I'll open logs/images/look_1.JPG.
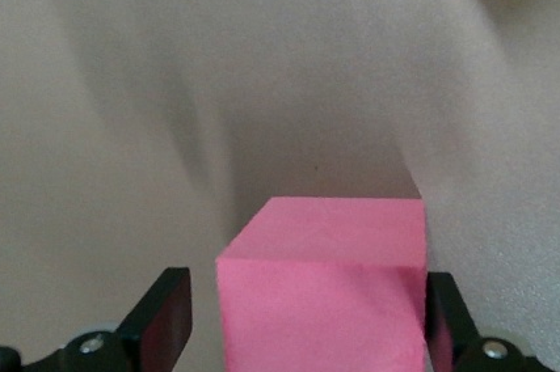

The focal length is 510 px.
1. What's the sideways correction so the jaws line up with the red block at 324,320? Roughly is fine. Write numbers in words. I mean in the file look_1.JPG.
Right by six millimetres
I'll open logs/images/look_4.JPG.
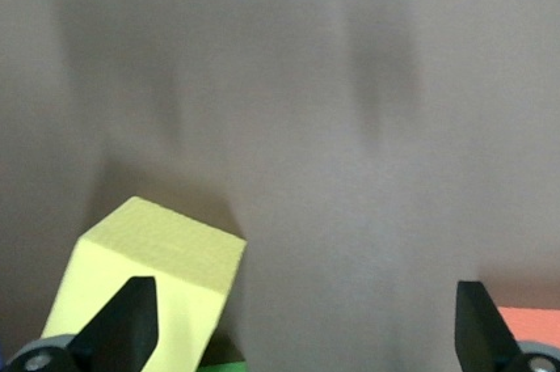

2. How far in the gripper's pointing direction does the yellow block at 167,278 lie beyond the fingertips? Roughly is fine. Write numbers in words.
Twenty-three millimetres
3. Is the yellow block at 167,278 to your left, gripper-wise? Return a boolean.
True
